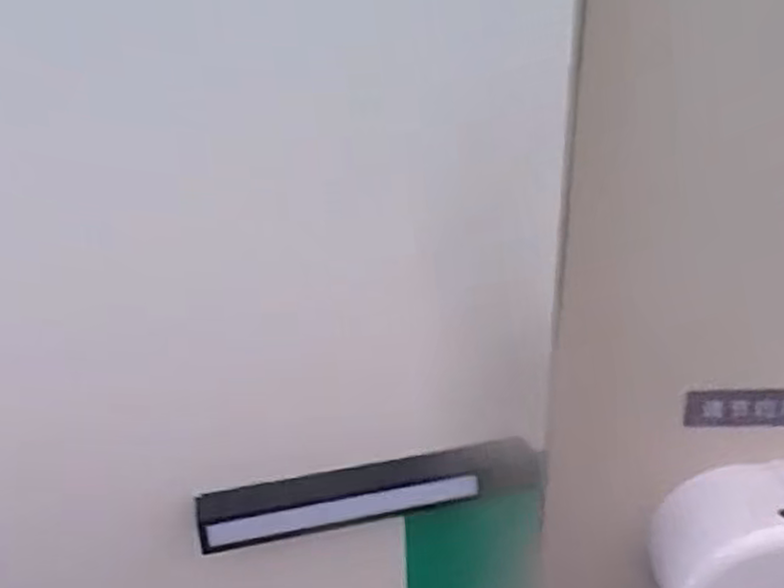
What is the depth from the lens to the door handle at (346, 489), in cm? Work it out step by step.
Edges: (196, 526), (541, 456)
Physical size across the line of sight ≈ 25.7 cm
Size in pixels = √((541 - 196)² + (526 - 456)²) = 352 px
Focal length ≈ 720 px
Depth = focal length × physical size / size in pixels = 720 × 25.7 / 352 = 52.6 cm
